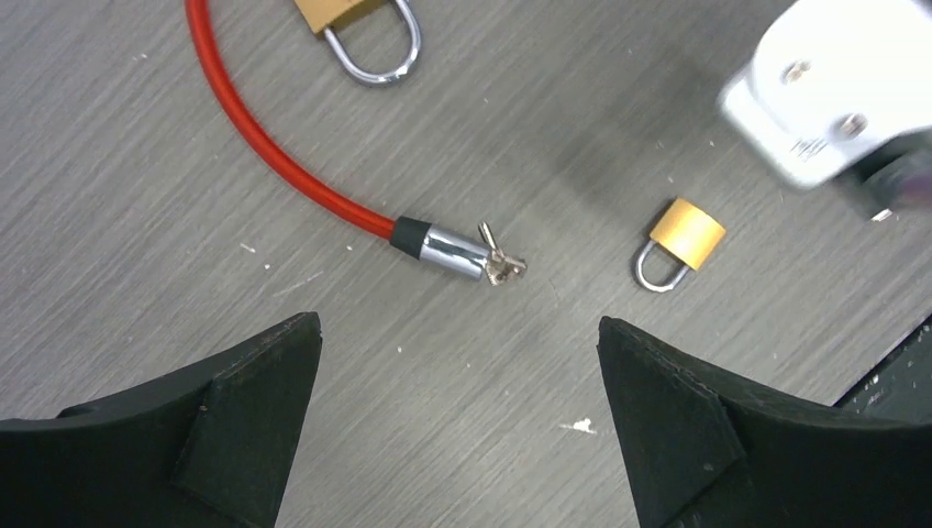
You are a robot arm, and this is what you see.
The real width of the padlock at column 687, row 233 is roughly 0.037 m.
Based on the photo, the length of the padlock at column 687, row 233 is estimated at 0.056 m.
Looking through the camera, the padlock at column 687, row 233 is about 0.287 m away.
